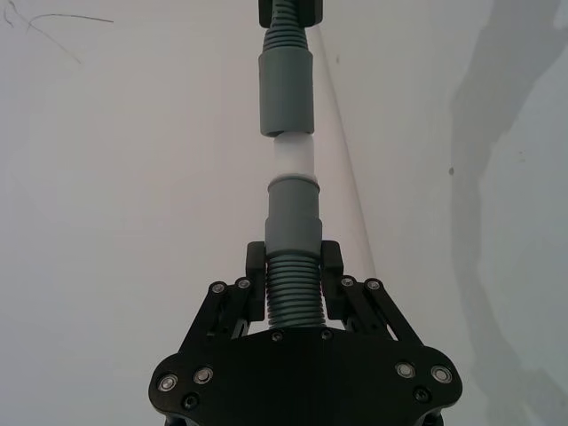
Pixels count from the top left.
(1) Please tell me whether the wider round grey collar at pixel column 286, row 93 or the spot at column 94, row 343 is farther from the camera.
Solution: spot at column 94, row 343
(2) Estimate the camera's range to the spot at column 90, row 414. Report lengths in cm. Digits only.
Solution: 39.2
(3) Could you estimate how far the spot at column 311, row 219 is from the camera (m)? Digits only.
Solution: 0.158
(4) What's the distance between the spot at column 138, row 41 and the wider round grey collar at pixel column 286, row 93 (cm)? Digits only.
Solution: 46.1
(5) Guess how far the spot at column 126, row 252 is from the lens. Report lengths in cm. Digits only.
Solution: 44.7
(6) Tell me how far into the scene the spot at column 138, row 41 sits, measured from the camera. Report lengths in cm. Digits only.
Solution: 51.7
